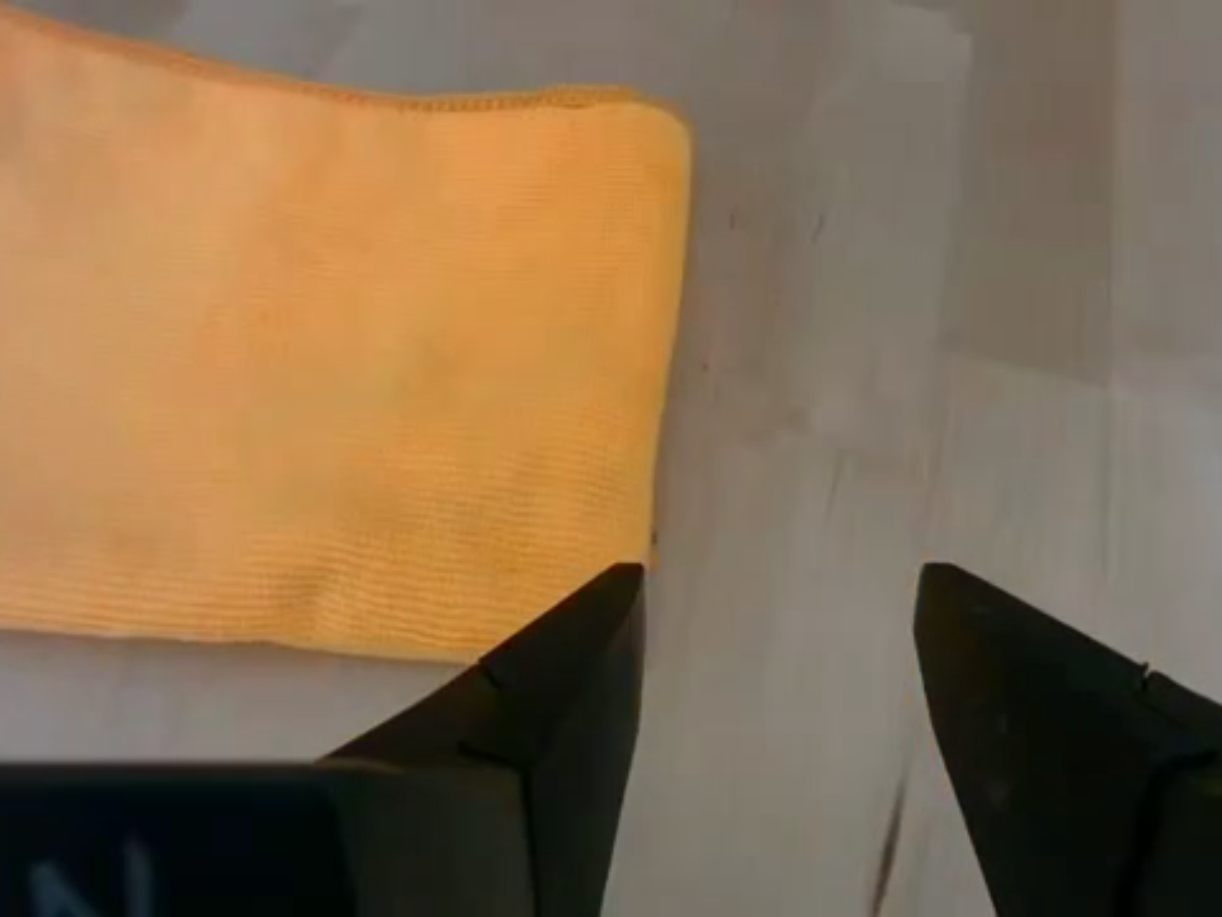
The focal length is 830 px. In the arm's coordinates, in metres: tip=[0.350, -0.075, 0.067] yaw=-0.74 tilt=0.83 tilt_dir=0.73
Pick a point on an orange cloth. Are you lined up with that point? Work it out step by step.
Orange cloth: pixel (283, 301)
Spot straight below the gripper: (721, 714)
Gap right in the image ≈ -0.104 m
Gap up in the image ≈ 0.090 m
Image right, in the arm's axes = (cos(yaw), sin(yaw)) = (cos(-0.74), sin(-0.74)) = (0.738, -0.674)
Image up, in the arm's axes = (-sin(yaw), cos(yaw)) = (0.674, 0.738)
Move = gap right × image right + gap up × image up = -0.104 × (0.738, -0.674) + 0.090 × (0.674, 0.738) = (-0.016, 0.137) m
Goal = tip + move = (0.350, -0.075) + (-0.016, 0.137) = (0.334, 0.062) m
Length of the move = √((-0.016)² + 0.137²) = 0.138 m
Lined up (within 0.02 m)? 0.138 ≥ 0.02, so no
